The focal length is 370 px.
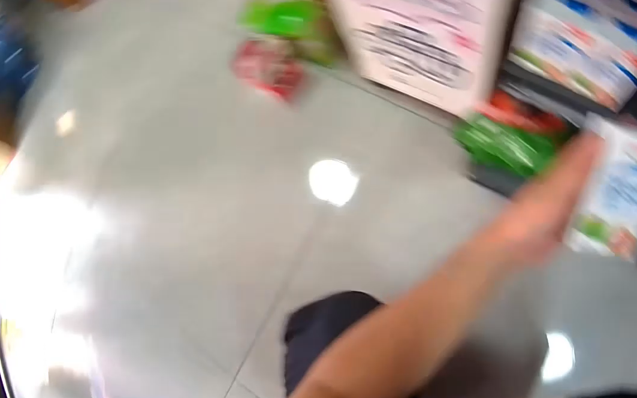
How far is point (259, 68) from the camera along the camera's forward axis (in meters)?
0.84

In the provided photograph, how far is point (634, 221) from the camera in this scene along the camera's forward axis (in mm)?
215

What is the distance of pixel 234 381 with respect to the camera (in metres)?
0.84

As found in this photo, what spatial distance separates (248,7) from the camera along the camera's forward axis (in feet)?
2.95

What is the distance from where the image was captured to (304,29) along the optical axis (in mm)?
842

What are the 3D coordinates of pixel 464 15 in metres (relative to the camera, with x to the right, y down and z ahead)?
(0.179, -0.234, 0.400)

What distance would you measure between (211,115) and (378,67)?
19.39 inches

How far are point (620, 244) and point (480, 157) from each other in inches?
15.62

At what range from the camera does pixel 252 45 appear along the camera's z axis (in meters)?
0.85

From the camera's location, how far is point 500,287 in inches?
11.50

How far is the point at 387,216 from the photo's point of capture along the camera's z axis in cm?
89.3

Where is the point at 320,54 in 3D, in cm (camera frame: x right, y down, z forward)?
(-0.3, -34.3, 83.6)

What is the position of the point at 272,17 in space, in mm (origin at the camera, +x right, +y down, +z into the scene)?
(-138, -458, 868)

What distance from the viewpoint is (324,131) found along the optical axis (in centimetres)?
88.5

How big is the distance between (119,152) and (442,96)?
3.490 feet

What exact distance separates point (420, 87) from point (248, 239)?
0.53 meters
